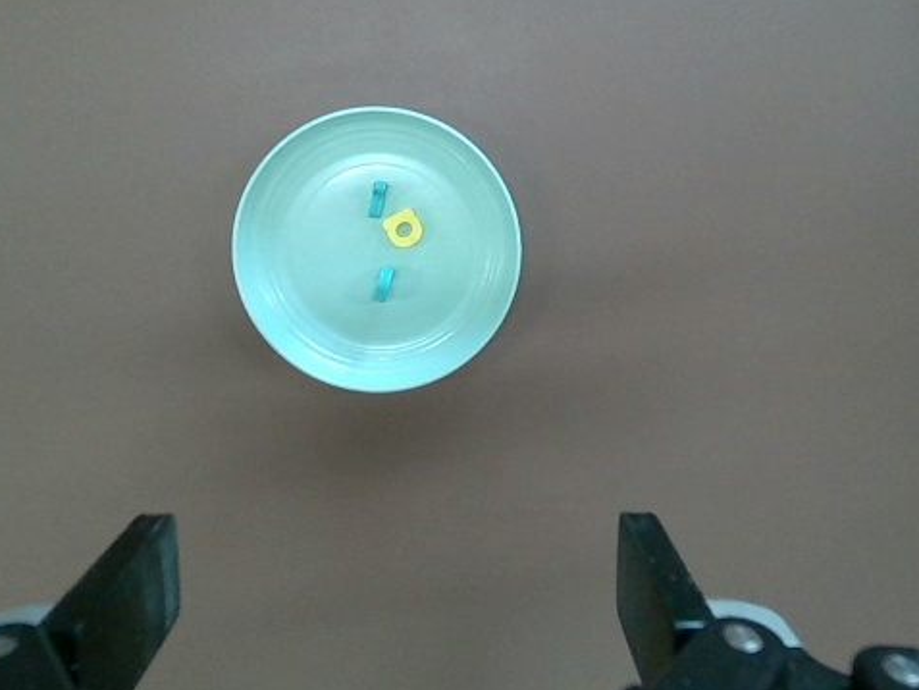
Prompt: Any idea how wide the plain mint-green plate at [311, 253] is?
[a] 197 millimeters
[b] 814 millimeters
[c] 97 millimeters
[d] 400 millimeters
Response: [a]

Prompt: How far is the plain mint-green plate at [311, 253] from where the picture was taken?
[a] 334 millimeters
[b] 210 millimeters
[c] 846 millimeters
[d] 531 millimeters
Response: [d]

